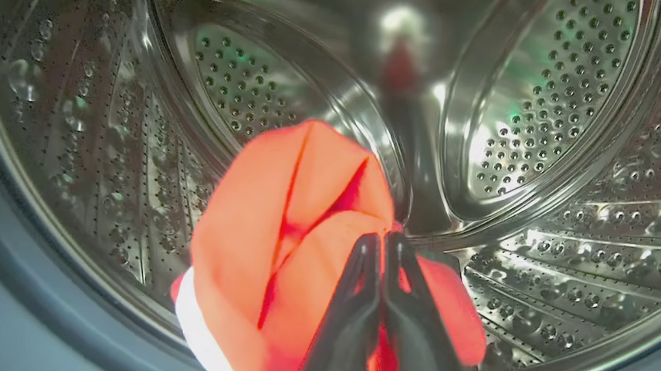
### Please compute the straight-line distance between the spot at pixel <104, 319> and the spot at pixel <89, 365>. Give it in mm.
22 mm

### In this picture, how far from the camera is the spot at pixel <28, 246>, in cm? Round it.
18 cm

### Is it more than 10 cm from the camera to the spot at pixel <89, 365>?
yep

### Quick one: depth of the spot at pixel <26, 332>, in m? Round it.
0.16 m

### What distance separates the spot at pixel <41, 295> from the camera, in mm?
177 mm

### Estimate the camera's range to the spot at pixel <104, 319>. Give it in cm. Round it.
20 cm

